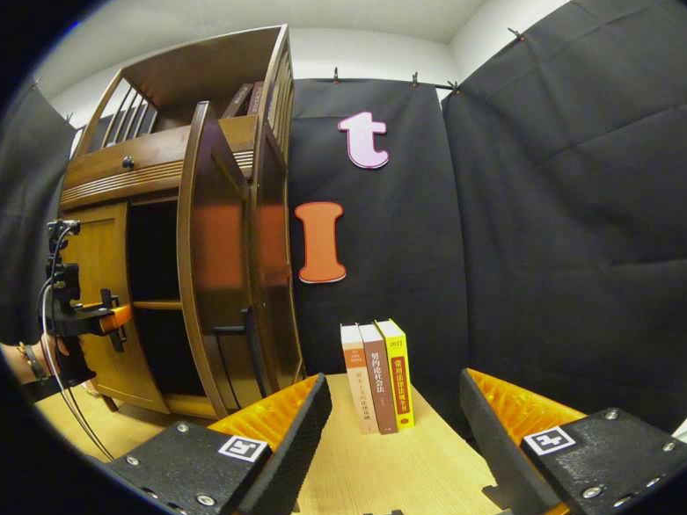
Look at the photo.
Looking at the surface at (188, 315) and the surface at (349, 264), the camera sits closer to the surface at (188, 315).
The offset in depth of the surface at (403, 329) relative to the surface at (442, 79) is -67.3 centimeters.
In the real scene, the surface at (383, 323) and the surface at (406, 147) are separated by 84.3 centimeters, point to point.
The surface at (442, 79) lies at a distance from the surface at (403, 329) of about 208.4 centimeters.
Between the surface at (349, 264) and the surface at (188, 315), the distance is 86.5 centimeters.
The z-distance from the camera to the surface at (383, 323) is 65.4 centimeters.
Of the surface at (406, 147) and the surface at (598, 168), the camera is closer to the surface at (598, 168).
